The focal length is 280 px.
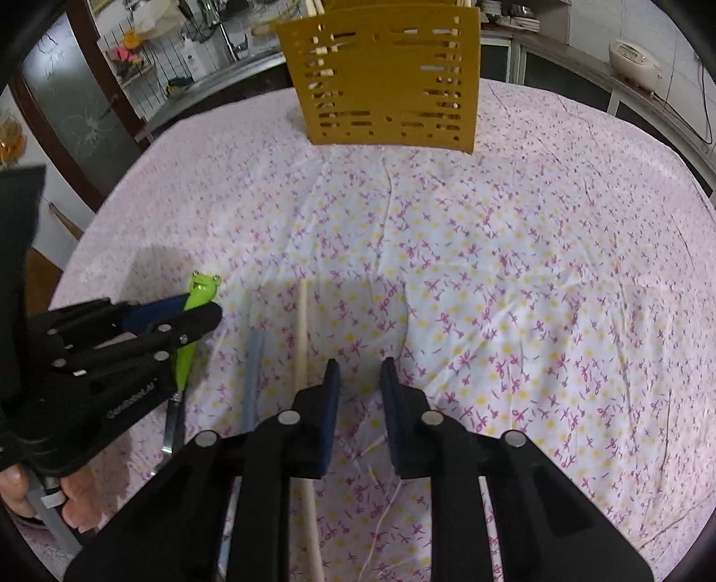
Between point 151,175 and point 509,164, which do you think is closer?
point 509,164

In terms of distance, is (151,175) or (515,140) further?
(151,175)

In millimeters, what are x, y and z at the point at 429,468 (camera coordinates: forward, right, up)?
(65, 20, -49)

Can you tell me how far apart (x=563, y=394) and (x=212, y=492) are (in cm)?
15.1

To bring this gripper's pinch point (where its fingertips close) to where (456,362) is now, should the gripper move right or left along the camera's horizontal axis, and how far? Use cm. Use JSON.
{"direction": "right", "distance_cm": 4.6}

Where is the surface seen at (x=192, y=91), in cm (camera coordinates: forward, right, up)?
(67.1, -62.0, 75.5)

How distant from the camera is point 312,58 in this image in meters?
0.155

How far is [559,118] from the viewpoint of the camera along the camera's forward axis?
21.6 centimetres

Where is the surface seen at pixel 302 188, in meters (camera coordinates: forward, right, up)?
(0.203, -0.044, 0.083)

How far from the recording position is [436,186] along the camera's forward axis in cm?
18.2

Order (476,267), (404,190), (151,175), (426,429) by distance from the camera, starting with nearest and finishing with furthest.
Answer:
(426,429) < (476,267) < (404,190) < (151,175)

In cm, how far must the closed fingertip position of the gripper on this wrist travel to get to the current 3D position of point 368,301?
3.8

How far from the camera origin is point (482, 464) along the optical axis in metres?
0.063

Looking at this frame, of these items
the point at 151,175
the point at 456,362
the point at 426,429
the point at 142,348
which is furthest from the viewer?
the point at 151,175

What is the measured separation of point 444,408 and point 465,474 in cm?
6.5

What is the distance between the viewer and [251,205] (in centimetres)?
20.6

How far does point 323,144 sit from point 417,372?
0.712ft

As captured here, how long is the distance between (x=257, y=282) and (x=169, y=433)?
0.379ft

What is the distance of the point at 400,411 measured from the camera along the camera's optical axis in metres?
0.085

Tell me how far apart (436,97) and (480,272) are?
0.461ft

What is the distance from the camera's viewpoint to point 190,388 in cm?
13.9

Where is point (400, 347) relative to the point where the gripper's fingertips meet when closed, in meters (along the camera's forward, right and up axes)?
(0.004, 0.019, 0.010)

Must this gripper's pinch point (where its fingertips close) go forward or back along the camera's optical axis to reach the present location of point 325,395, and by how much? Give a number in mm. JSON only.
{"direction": "back", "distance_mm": 37}

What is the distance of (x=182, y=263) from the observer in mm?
189

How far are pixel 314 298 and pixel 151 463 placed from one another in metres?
0.160

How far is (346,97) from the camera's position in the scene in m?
0.185

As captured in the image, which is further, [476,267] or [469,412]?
[476,267]
